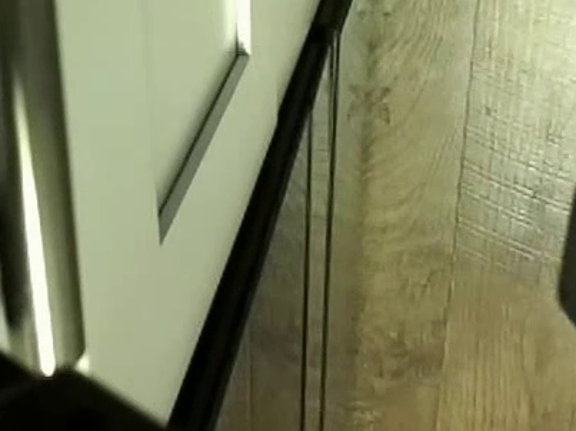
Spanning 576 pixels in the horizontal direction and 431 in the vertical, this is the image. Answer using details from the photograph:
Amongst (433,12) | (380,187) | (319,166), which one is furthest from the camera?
(380,187)

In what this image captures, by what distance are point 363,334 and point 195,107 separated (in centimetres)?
75.8

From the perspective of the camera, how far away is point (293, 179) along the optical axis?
555 mm

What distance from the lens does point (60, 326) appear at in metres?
0.147

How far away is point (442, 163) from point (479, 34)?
12.8 cm

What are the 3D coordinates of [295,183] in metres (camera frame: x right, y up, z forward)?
(0.003, 0.018, 0.569)

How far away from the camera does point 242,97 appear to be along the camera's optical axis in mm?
442

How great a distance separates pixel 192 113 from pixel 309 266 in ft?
0.993

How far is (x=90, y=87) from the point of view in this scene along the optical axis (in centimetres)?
25.1

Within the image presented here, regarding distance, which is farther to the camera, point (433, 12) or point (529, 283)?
point (529, 283)

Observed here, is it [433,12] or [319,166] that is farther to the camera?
[433,12]

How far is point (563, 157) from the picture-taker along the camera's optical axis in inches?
38.66

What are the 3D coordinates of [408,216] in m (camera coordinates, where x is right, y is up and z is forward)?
(0.110, 0.001, 1.034)

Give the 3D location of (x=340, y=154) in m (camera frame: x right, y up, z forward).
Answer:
(0.039, 0.048, 0.833)

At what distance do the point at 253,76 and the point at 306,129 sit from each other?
12.3 centimetres

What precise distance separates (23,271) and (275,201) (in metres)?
0.356

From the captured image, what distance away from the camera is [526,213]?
1015 mm

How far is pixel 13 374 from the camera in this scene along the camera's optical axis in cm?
10.4

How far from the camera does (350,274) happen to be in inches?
42.26

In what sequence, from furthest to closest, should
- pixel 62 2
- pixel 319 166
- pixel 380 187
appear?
pixel 380 187 > pixel 319 166 > pixel 62 2

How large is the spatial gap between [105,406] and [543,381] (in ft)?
3.475

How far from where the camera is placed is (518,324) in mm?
1079
